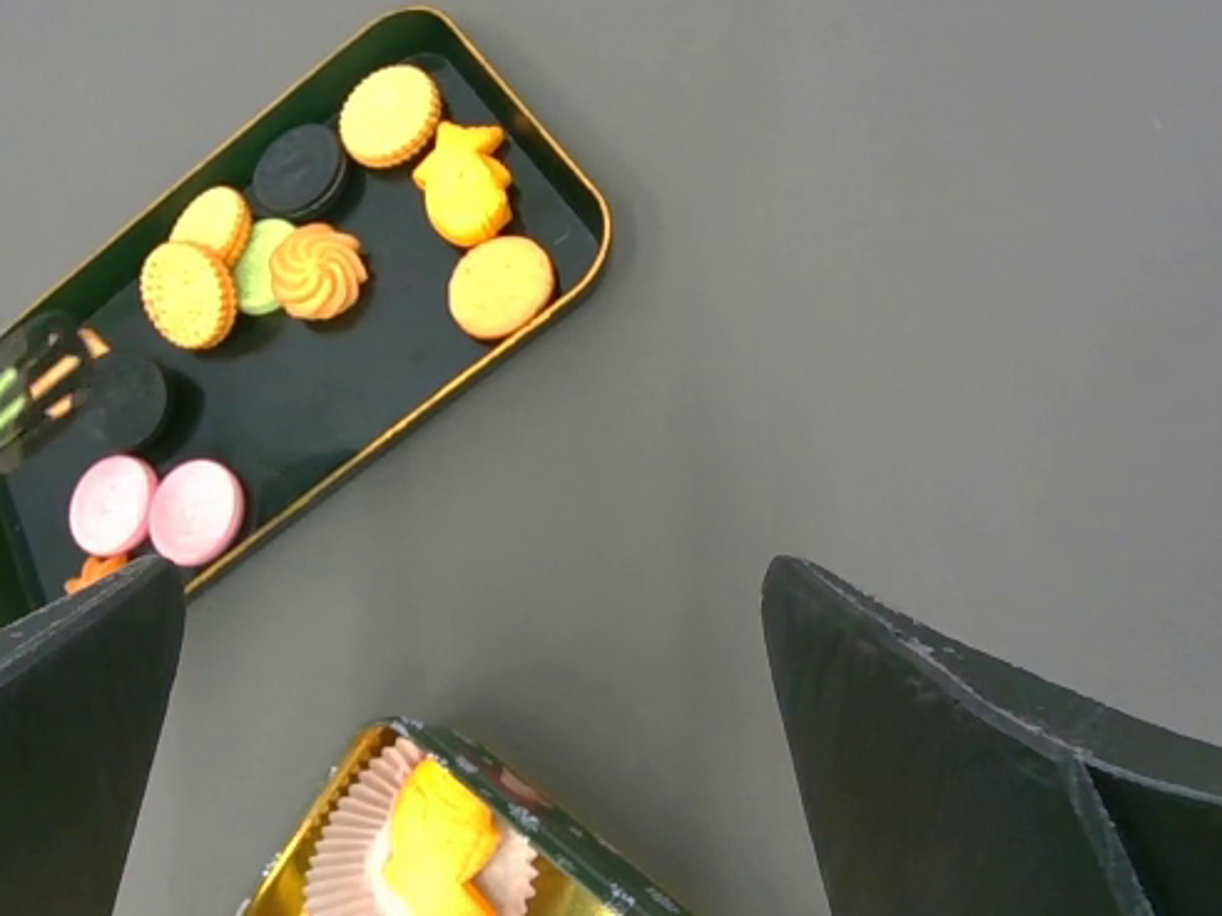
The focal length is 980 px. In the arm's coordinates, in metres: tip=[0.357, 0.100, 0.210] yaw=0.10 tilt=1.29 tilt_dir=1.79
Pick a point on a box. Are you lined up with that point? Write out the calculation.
Box: at (546, 820)
Going straight down, the gripper lands at: (703, 722)
Error right in the picture ~ -0.043 m
Error up in the picture ~ -0.031 m
Picture right, in the arm's axes = (cos(yaw), sin(yaw)) = (cos(0.10), sin(0.10)) = (0.995, 0.100)
Picture up, in the arm's axes = (-sin(yaw), cos(yaw)) = (-0.100, 0.995)
Move = error right * picture right + error up * picture up = -0.043 * (0.995, 0.100) + (-0.031) * (-0.100, 0.995) = (-0.040, -0.035) m
Target = tip + move = (0.357, 0.100) + (-0.040, -0.035) = (0.317, 0.065) m
Length of the move = sqrt((-0.040)**2 + (-0.035)**2) = 0.053 m
Lined up (within 0.02 m)? 0.053 >= 0.02, so no
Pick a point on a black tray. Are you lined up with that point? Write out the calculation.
Black tray: at (352, 397)
Going straight down, the gripper lands at: (703, 722)
Error right in the picture ~ -0.134 m
Error up in the picture ~ 0.136 m
Picture right, in the arm's axes = (cos(yaw), sin(yaw)) = (cos(0.10), sin(0.10)) = (0.995, 0.100)
Picture up, in the arm's axes = (-sin(yaw), cos(yaw)) = (-0.100, 0.995)
Move = error right * picture right + error up * picture up = -0.134 * (0.995, 0.100) + 0.136 * (-0.100, 0.995) = (-0.147, 0.122) m
Target = tip + move = (0.357, 0.100) + (-0.147, 0.122) = (0.210, 0.222) m
Length of the move = sqrt((-0.147)**2 + 0.122**2) = 0.191 m
Lined up (within 0.02 m)? 0.191 >= 0.02, so no
